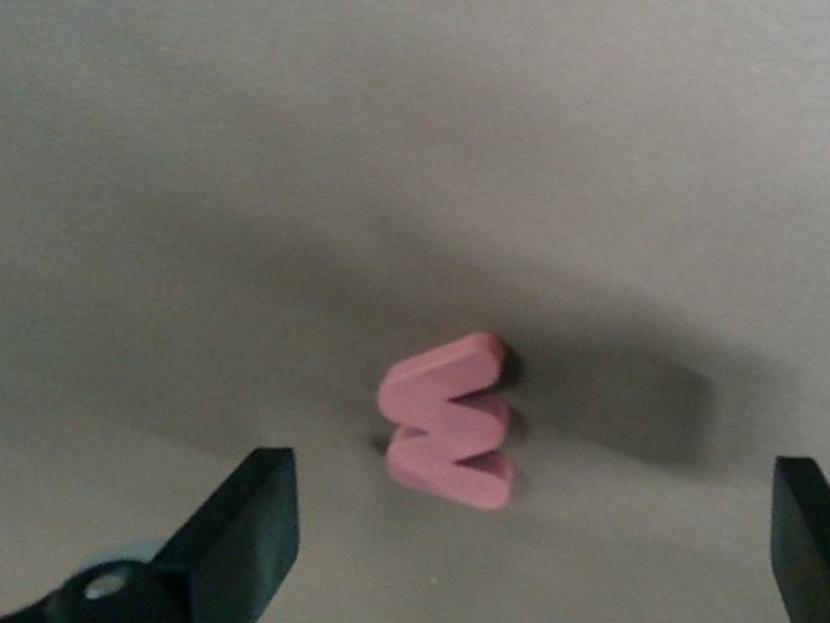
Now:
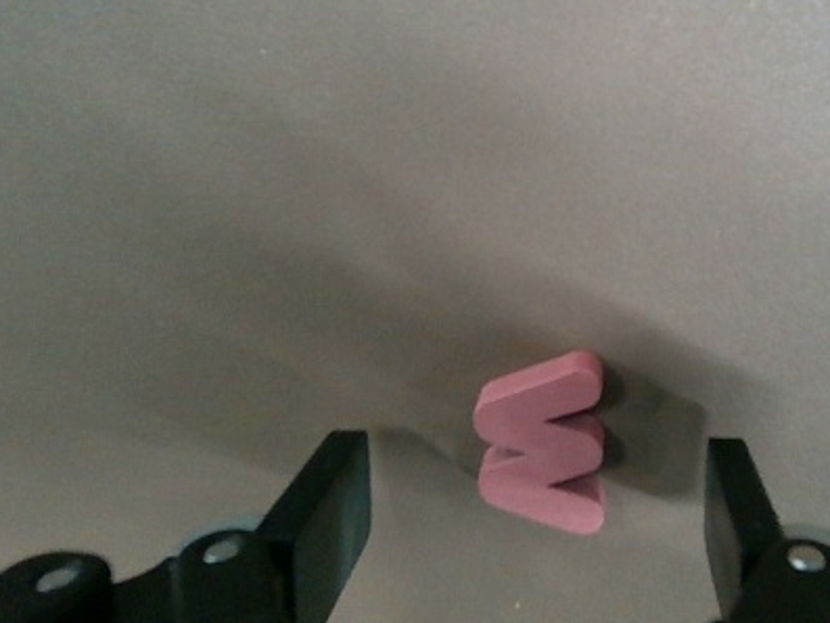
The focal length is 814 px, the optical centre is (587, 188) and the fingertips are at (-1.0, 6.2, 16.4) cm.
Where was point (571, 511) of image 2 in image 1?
[476, 487]
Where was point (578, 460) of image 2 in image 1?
[480, 438]
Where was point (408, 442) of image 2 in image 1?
[317, 422]
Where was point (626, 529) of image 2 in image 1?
[533, 504]
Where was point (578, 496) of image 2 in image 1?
[482, 472]
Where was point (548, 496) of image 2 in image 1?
[452, 472]
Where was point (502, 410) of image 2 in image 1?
[406, 391]
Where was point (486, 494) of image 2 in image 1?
[392, 473]
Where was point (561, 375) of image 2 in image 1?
[459, 356]
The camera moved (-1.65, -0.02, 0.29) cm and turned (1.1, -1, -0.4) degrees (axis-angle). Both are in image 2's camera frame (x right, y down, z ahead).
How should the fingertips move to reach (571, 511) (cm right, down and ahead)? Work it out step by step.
In image 1: (476, 487)
Lens distortion: small
Without the rotation = (476, 487) rotated by (-1.1, 1, 0.4) degrees = (488, 503)
Shift in x = 488 − 571 = -83 px
Pixels from centre = 488 − 587 = -99 px
Depth = (focal length × move right − pixels from centre × move ahead) ÷ shift = (814 × (-1.65) − (-99) × 0.29) ÷ (-83) = (-1343.1 − (-28.71)) ÷ (-83) = -1314.39 ÷ (-83) = 15.8 cm
Right of the camera = (x − centre x) × depth ÷ focal length = (571 − 587) × 15.8 ÷ 814 = -0.3 cm
Down from the camera = (y − centre y) × depth ÷ focal length = (511 − 188) × 15.8 ÷ 814 = 6.3 cm
Offset = (right, down, depth) − fingertips = (-0.3, 6.3, 15.8) − (-1.0, 6.2, 16.4) = (0.7, 0.1, -0.6) cm
Between the fingers? yes
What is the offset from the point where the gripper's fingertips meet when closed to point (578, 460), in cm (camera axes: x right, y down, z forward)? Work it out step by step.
In image 1: (480, 438)
Lens distortion: small
Without the rotation = (480, 438) rotated by (-1.1, 1, 0.4) degrees = (492, 454)
Shift in x = 492 − 578 = -86 px
Pixels from centre = 492 − 587 = -95 px
Depth = (focal length × move right − pixels from centre × move ahead) ÷ shift = (814 × (-1.65) − (-95) × 0.29) ÷ (-86) = (-1343.1 − (-27.55)) ÷ (-86) = -1315.55 ÷ (-86) = 15.3 cm
Right of the camera = (x − centre x) × depth ÷ focal length = (578 − 587) × 15.3 ÷ 814 = -0.2 cm
Down from the camera = (y − centre y) × depth ÷ focal length = (460 − 188) × 15.3 ÷ 814 = 5.1 cm
Offset = (right, down, depth) − fingertips = (-0.2, 5.1, 15.3) − (-1.0, 6.2, 16.4) = (0.8, -1.1, -1.1) cm
Between the fingers? maybe
